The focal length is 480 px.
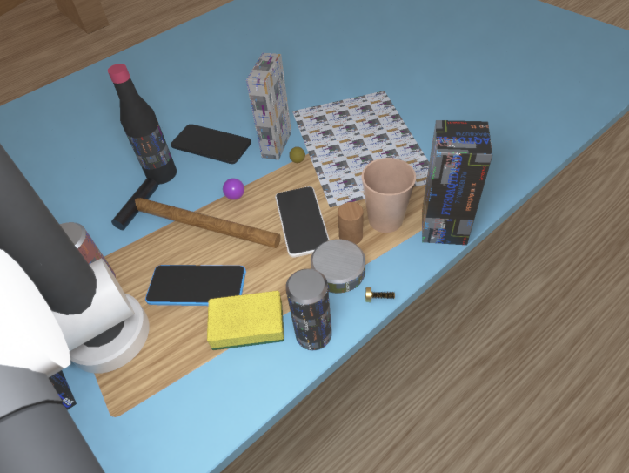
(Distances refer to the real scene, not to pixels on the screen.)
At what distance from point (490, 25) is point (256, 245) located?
85.5 centimetres

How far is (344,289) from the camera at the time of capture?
73.4cm

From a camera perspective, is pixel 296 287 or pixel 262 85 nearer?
pixel 296 287

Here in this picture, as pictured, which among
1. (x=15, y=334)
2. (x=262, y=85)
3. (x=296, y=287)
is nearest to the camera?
(x=15, y=334)

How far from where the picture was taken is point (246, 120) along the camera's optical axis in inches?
40.74

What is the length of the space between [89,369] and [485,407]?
3.554 ft

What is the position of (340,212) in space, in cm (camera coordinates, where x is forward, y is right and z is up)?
(76.2, 4.1, 3.7)

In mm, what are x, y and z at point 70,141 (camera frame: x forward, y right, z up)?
(1033, -528, 205)

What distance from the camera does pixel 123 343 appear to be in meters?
0.68

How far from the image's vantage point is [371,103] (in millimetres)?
1041

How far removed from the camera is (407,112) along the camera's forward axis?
101.2cm

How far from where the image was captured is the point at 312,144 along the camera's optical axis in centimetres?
97.0

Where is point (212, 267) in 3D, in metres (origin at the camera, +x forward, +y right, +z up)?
(0.782, -0.166, -0.051)

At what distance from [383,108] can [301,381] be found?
0.62 meters

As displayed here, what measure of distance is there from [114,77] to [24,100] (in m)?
0.54

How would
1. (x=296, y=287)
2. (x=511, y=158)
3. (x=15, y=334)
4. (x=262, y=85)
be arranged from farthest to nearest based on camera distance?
(x=511, y=158), (x=262, y=85), (x=296, y=287), (x=15, y=334)

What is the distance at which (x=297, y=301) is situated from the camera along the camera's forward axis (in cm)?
58.9

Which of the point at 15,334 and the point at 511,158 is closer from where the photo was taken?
the point at 15,334

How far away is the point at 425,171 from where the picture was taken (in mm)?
899

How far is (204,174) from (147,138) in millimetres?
132

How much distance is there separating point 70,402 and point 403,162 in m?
0.59

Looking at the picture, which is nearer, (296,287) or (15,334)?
(15,334)

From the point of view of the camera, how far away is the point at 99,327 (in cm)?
63.4
